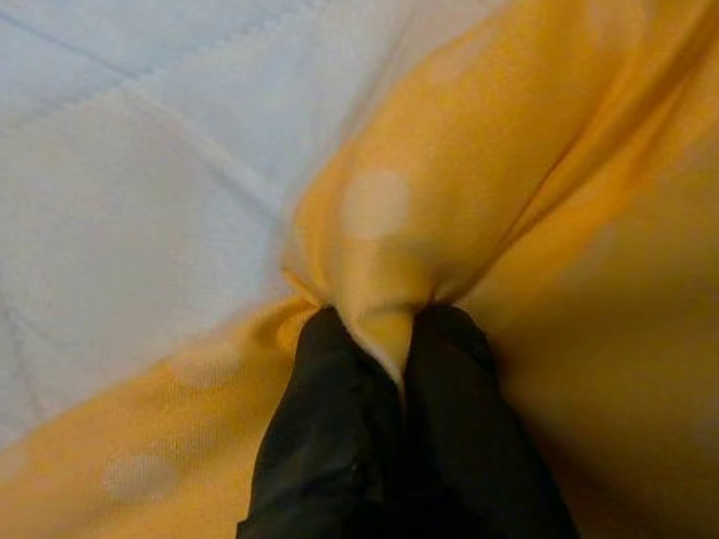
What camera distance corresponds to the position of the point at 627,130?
0.08 meters

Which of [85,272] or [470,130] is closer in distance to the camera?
[470,130]

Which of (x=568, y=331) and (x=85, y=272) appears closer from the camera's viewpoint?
(x=568, y=331)

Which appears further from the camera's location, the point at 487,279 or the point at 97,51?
the point at 97,51

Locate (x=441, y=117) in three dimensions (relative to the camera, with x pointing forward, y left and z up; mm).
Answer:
(78, -12, 21)

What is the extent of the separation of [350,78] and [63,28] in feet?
0.19

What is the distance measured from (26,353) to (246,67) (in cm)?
7.2

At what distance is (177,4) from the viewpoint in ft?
0.33

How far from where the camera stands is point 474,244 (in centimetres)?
7.9

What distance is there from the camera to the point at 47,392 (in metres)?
0.11

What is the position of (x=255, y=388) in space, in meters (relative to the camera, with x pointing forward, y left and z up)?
(0.092, 0.018, -0.020)

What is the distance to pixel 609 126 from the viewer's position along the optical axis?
0.08 meters

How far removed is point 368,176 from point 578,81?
3.2 cm

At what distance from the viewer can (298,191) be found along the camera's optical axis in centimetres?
10.1

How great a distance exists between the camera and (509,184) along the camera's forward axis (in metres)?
0.08

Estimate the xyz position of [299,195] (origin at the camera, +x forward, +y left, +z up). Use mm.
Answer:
(100, 11, 13)

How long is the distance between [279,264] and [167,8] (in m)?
0.05

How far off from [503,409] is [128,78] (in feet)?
0.30

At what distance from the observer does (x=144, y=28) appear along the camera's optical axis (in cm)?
10.3

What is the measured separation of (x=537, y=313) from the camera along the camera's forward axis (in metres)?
0.08
